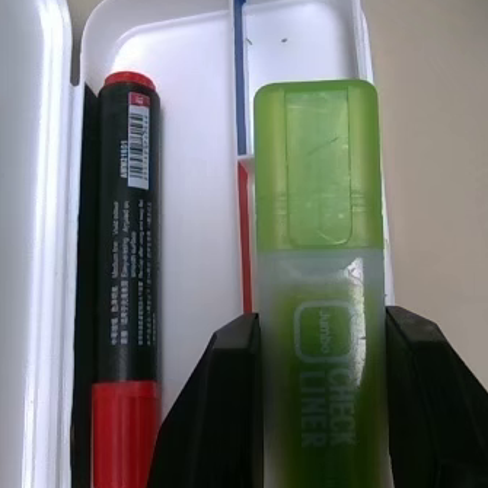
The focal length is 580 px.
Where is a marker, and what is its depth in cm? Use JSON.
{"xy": [124, 395], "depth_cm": 15.1}
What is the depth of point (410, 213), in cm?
16.4
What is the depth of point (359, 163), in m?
0.111
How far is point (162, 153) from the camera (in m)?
0.174
